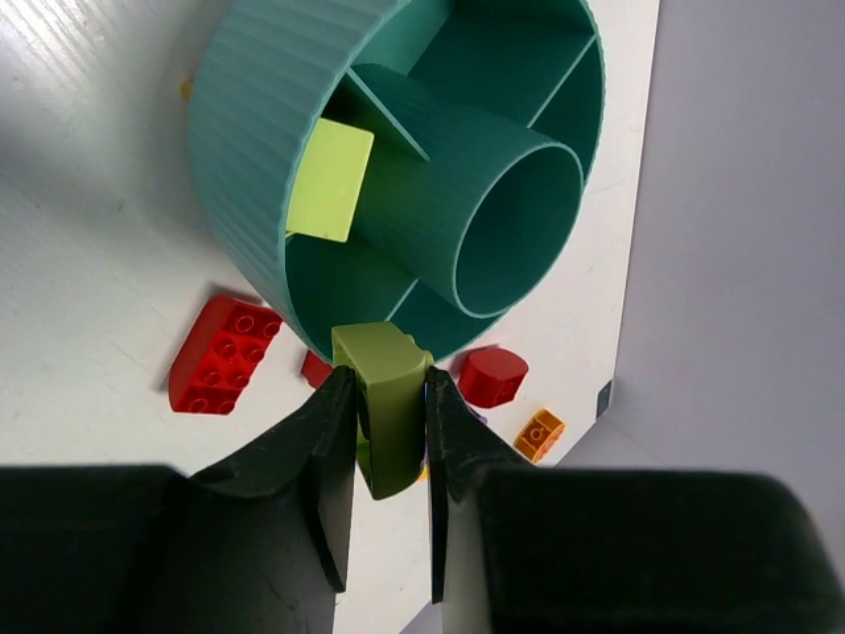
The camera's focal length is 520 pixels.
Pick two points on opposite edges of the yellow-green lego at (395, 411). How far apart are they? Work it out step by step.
Real size ≈ 4.6 cm
Edge pixels: (374, 323), (413, 482)
Size in pixels = √((413 - 374)² + (482 - 323)²) = 164 px
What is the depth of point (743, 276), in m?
0.466
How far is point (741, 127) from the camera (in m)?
0.372
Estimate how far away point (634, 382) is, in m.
0.760
